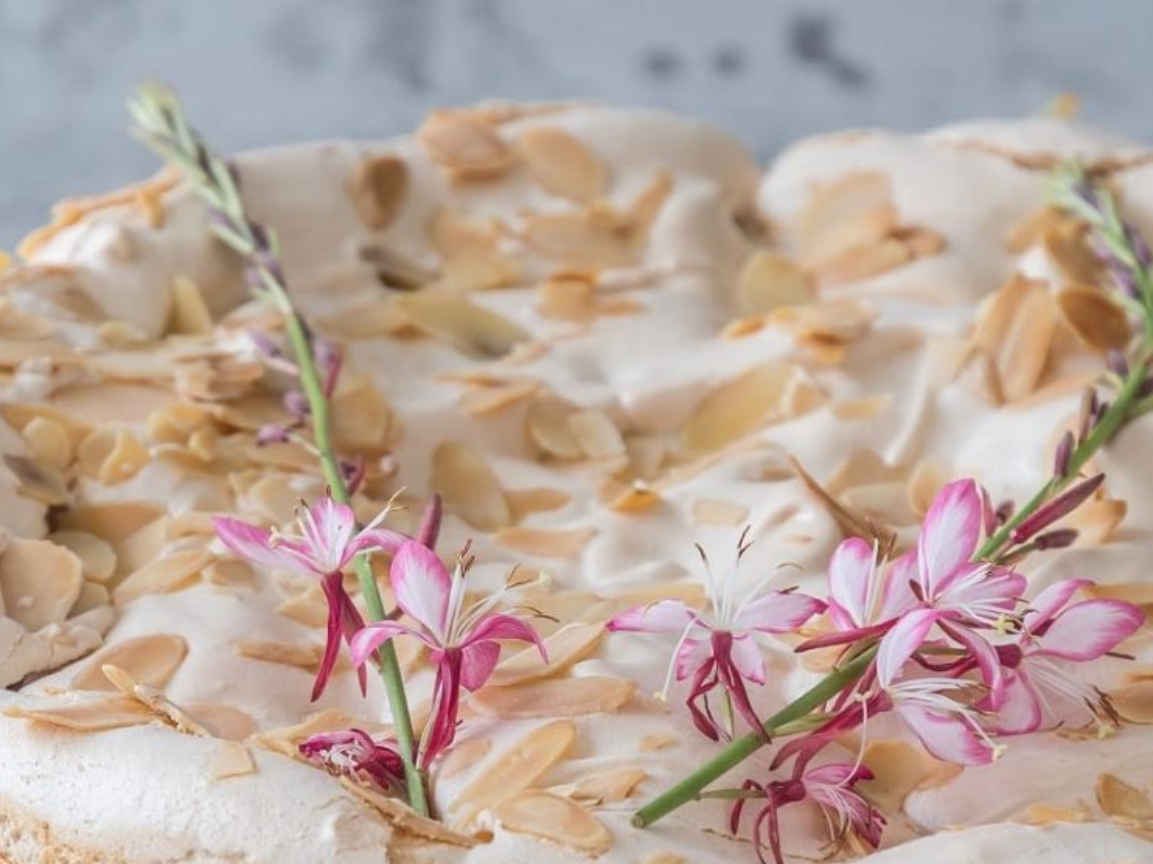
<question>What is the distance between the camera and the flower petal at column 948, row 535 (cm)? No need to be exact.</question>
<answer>It's 38 cm away.</answer>
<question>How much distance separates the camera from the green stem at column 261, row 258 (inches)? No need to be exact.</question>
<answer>It's 19 in away.</answer>
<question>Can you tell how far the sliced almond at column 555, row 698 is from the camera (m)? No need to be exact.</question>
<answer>About 0.41 m.</answer>
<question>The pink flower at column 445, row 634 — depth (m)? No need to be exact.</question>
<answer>Approximately 0.38 m.</answer>
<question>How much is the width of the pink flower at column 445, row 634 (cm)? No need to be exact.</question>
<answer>I'd put it at 2 cm.</answer>
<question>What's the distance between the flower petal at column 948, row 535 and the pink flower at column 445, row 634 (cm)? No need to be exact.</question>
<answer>Roughly 5 cm in a straight line.</answer>
